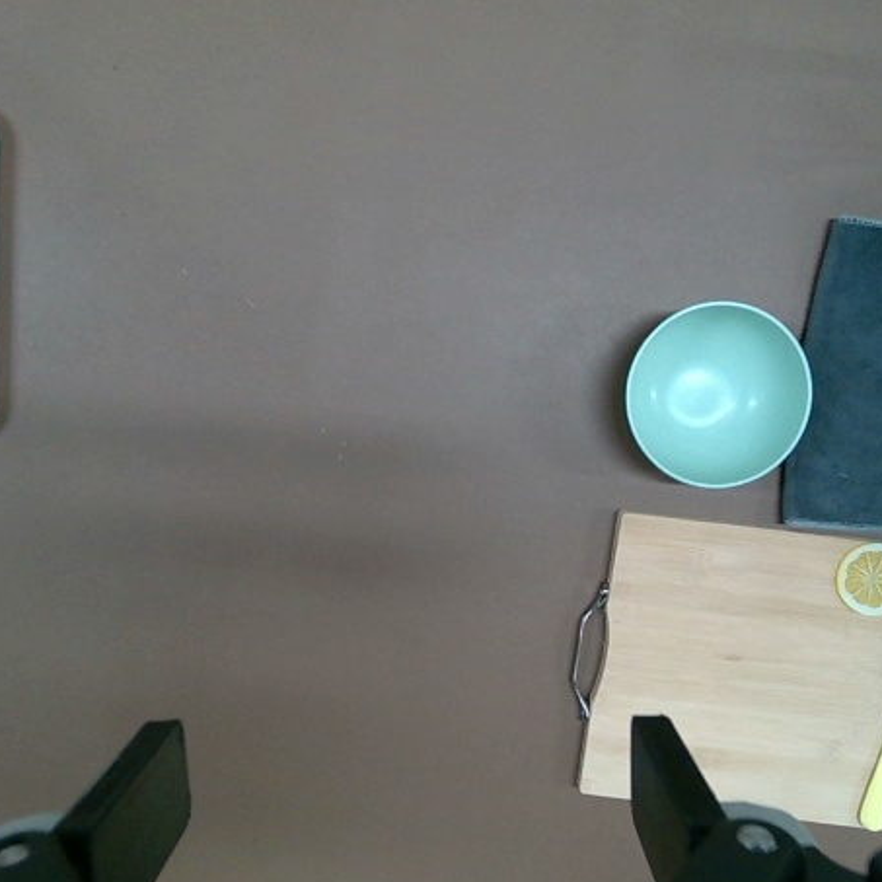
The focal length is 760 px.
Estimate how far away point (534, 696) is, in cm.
61.7
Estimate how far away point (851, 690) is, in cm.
60.3
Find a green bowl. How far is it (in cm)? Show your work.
Position in the image: (719, 392)
Opposite edges: (625, 395), (812, 395)
Apparent size = 812 - 625 = 187 px
Real size ~ 13.3 cm
Depth = focal length * real size / apparent size = 760 * 13.3 / 187 = 54.1 cm
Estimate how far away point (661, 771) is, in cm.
12.5
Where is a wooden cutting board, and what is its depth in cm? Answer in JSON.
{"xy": [770, 645], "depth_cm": 60.0}
